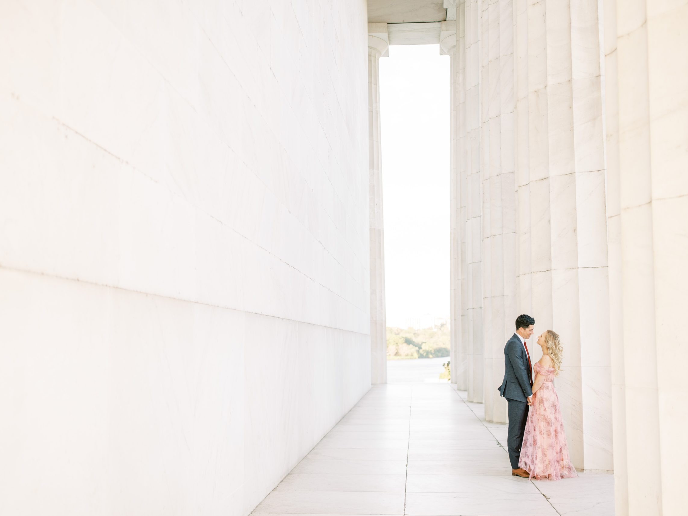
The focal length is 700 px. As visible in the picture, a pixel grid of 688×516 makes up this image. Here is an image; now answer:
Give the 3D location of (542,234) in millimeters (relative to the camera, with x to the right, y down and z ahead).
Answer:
(3488, -412, 12201)

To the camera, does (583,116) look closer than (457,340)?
Yes

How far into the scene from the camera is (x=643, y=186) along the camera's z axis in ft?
16.8

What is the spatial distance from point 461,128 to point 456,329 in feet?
27.9

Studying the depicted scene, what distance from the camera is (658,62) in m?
4.95

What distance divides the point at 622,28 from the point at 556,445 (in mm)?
6566

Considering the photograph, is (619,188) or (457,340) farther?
(457,340)

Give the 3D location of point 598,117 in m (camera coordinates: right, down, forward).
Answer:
(4.22, -2.34, 11.50)

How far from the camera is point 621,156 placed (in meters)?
5.35

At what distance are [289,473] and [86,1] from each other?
7.57 meters

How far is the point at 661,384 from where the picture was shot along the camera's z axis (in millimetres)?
4782

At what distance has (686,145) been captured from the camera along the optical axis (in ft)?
15.4

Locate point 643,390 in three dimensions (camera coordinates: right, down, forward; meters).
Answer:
(2.19, 0.97, 5.06)

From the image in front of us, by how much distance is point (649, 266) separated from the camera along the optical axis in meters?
5.06

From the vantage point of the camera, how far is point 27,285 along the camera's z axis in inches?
136

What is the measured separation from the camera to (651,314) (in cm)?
501

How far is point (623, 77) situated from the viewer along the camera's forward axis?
5.36m

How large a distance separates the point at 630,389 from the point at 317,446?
836 cm

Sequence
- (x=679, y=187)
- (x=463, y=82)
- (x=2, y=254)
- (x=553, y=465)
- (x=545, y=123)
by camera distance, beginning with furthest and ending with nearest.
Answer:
(x=463, y=82) > (x=545, y=123) > (x=553, y=465) > (x=679, y=187) > (x=2, y=254)

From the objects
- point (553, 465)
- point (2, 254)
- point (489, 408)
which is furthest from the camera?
point (489, 408)

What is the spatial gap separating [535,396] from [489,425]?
20.8ft

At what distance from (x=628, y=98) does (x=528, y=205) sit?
743cm

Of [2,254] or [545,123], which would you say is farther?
[545,123]
